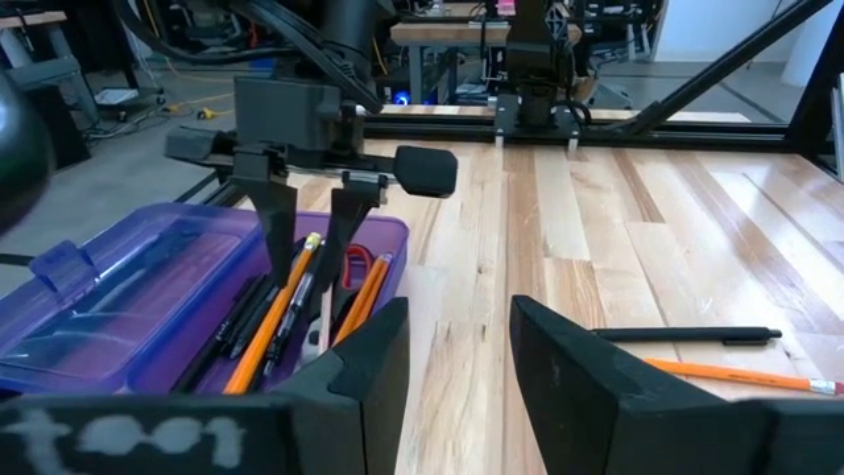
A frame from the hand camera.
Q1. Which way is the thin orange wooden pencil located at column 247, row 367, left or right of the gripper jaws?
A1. left

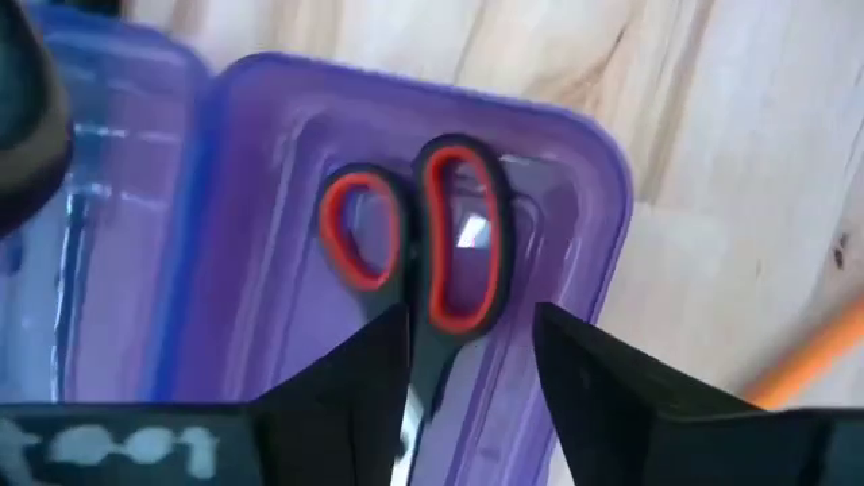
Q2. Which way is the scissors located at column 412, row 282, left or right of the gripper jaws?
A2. left

